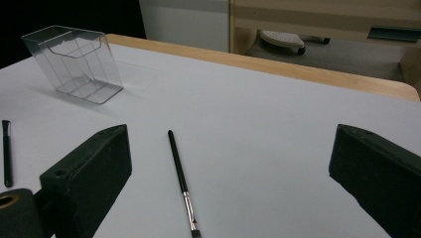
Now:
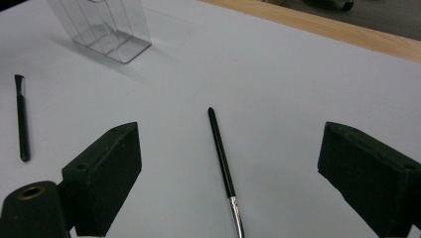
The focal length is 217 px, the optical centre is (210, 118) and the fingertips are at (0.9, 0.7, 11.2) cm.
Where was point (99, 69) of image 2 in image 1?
[78, 110]
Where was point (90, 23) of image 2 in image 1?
[72, 75]
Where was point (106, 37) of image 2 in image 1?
[85, 85]
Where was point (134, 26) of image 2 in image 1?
[109, 75]
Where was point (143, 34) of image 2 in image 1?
[116, 80]
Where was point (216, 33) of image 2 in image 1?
[177, 75]
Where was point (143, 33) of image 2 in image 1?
[116, 80]
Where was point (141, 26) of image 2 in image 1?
[114, 74]
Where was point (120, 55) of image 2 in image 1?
[97, 97]
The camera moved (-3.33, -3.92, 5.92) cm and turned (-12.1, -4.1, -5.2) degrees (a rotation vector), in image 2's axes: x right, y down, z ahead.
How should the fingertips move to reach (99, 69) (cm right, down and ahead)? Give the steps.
Match in image 1: (78, 110)
Lens distortion: small
Corrected for the turn = (78, 110) rotated by (12.1, 4.1, 5.2) degrees = (98, 53)
Disparity in y = 53 − 69 = -16 px
Pixels from centre = 53 − 118 = -65 px
Depth = (focal length × move down − pixels from centre × move ahead) / disparity = (217 × (-3.92) − (-65) × 5.92) / (-16) = (-850.64 − (-384.8)) / (-16) = -465.84 / (-16) = 29.1 cm
Right of the camera = (x − centre x) × depth / focal length = (99 − 210) × 29.1 / 217 = -14.9 cm
Down from the camera = (y − centre y) × depth / focal length = (69 − 118) × 29.1 / 217 = -6.6 cm
Offset = (right, down, depth) − fingertips = (-14.9, -6.6, 29.1) − (0.9, 0.7, 11.2) = (-15.8, -7.3, 17.9) cm
Between the fingers? no
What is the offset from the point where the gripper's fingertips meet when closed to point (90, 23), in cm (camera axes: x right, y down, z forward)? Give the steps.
Match in image 1: (72, 75)
Lens distortion: small
Corrected for the turn = (72, 75) rotated by (12.1, 4.1, 5.2) degrees = (91, 15)
Disparity in y = 15 − 23 = -8 px, too small to triangulate
Estimated depth ≈ 26.9 cm
Right of the camera ≈ -15.0 cm
Down from the camera ≈ -12.0 cm
Offset = (right, down, depth) − fingertips = (-15.0, -12.0, 26.9) − (0.9, 0.7, 11.2) = (-15.9, -12.7, 15.7) cm
Between the fingers? no
